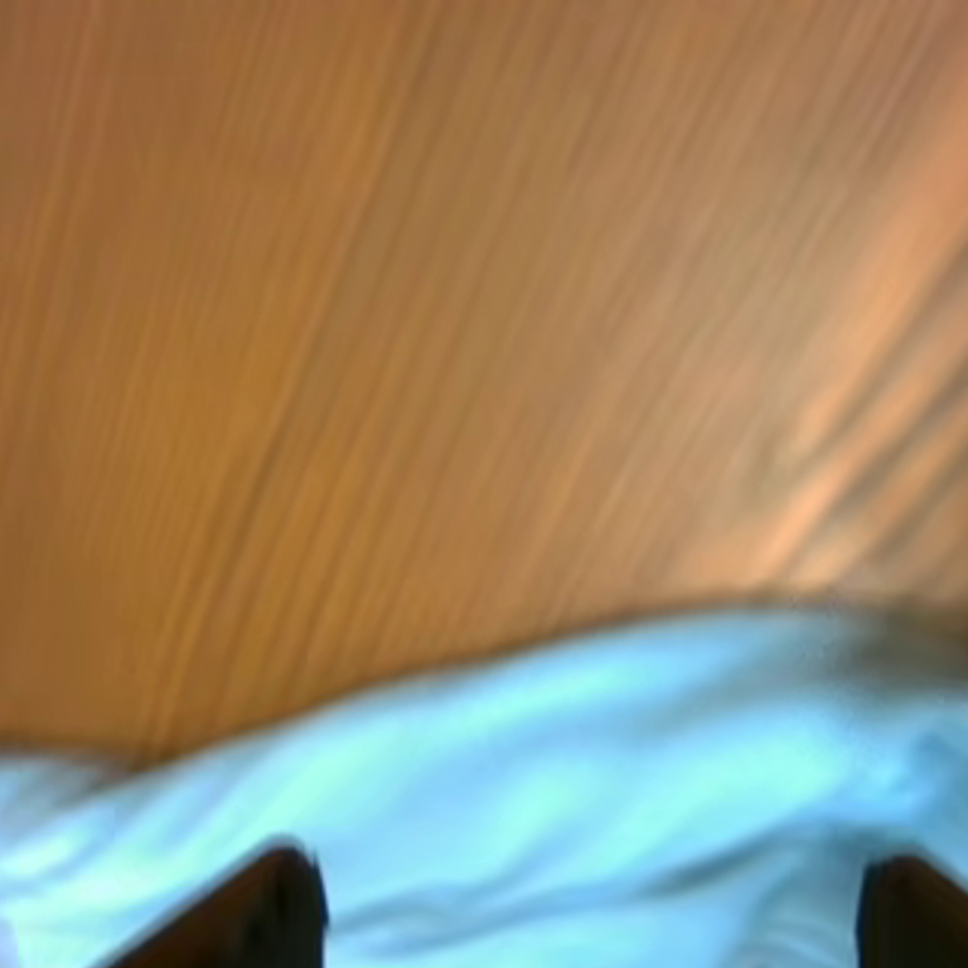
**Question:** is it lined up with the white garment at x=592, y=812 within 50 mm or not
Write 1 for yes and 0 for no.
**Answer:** 0

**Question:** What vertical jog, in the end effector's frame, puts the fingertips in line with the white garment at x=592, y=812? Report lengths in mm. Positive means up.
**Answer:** -94

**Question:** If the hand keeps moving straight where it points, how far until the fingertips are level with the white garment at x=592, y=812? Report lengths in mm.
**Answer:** 124

